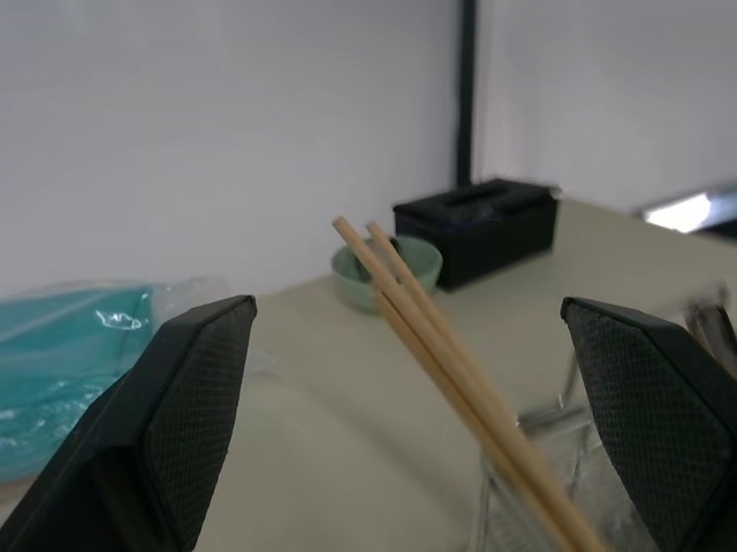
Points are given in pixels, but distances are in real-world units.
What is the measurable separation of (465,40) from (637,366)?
821 mm

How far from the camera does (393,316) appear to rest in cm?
17.6

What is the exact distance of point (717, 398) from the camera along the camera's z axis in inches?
2.42

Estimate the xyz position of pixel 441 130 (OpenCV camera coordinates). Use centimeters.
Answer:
(13.1, -26.7, 82.3)

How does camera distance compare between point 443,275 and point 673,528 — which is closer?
point 673,528

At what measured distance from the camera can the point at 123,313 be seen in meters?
0.409

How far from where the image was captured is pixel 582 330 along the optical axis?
96 mm

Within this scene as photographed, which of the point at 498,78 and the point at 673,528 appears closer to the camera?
the point at 673,528

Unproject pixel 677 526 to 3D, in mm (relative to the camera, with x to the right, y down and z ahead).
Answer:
(44, 36, 64)

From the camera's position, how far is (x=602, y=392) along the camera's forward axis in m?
0.086

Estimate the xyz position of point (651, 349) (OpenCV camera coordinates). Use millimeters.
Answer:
(45, 11, 72)

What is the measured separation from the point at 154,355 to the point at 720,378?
83 millimetres

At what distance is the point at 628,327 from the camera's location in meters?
0.078

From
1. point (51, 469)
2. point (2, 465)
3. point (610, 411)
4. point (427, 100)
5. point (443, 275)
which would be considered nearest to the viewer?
point (51, 469)

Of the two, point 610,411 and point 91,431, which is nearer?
point 91,431

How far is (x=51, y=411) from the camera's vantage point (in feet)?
1.149

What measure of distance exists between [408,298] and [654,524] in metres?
0.115

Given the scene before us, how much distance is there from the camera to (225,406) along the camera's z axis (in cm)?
8.2

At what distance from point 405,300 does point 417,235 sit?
0.425 meters

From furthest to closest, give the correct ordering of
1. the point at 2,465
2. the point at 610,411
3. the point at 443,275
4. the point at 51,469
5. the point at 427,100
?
the point at 427,100 → the point at 443,275 → the point at 2,465 → the point at 610,411 → the point at 51,469

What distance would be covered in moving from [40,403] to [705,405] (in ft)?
1.394

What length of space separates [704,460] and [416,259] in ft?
1.687

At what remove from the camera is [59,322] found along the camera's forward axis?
39.3cm
